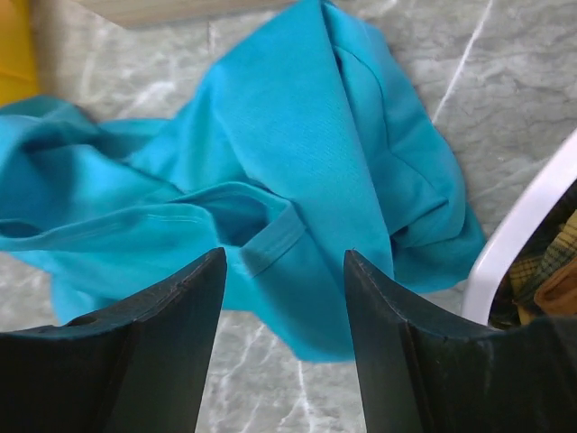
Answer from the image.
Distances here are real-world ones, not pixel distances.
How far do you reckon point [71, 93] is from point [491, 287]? Straight line: 0.365 m.
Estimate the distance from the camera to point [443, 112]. The depth is 0.234 m.
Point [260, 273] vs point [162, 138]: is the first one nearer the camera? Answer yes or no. yes
